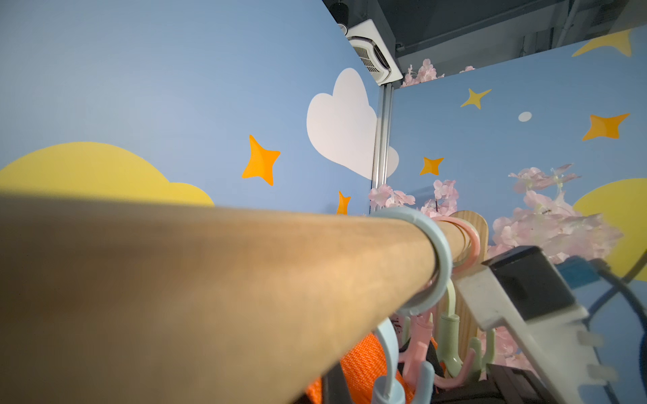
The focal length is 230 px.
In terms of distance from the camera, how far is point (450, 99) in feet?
1.886

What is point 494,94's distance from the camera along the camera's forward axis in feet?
1.720

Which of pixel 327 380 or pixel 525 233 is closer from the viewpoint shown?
pixel 327 380

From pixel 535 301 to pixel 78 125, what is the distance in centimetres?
31.4

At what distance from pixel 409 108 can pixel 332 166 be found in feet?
1.116

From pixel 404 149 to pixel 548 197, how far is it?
0.374 meters

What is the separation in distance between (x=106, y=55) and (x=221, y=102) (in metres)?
0.099

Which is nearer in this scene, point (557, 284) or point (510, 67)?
point (557, 284)

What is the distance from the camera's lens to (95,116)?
17.7cm

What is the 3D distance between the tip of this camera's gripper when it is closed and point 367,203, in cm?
54.4

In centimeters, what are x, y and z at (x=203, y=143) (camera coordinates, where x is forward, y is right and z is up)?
(24.8, -12.8, 7.4)

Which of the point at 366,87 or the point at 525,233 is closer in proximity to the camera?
the point at 525,233

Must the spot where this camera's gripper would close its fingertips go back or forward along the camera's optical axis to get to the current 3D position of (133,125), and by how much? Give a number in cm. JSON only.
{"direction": "forward", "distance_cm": 10.1}

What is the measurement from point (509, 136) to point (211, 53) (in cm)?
60.6

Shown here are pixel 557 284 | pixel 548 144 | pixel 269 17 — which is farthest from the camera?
pixel 548 144

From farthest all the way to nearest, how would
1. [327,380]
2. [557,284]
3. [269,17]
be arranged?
1. [269,17]
2. [557,284]
3. [327,380]

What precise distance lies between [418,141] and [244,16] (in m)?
0.499

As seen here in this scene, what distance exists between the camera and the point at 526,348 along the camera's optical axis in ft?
0.376

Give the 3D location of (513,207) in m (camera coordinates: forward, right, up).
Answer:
(0.506, 0.434, 0.019)

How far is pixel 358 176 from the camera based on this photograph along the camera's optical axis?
55.9 cm

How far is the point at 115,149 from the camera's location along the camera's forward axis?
0.188 m

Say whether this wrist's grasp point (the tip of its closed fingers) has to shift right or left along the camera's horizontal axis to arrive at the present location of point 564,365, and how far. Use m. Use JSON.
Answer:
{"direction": "right", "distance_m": 0.119}

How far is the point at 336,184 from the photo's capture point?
0.482 meters

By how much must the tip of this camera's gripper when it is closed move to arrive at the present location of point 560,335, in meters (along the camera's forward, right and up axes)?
(0.015, 0.118, -0.004)

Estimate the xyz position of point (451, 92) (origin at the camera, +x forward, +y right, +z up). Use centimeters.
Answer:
(57.4, 33.4, 29.4)

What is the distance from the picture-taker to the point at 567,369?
0.356 ft

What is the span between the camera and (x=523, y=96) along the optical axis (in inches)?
19.47
